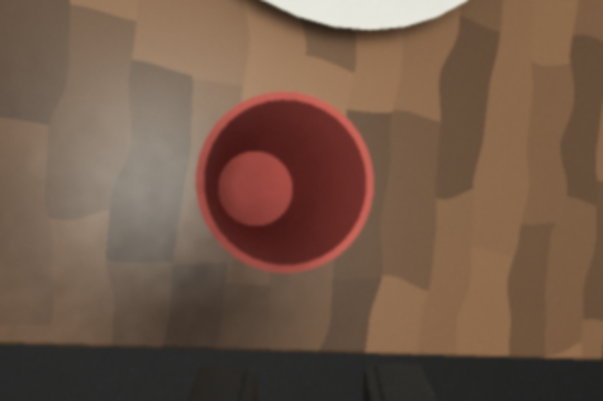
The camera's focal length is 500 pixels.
end-effector offset to the surface at (x=412, y=161) (millimetres; use signs: + is right and up and forward): [+67, +1, +240]
the cup distance along gripper axis (millimetres): 214
required lateral move for the cup: left
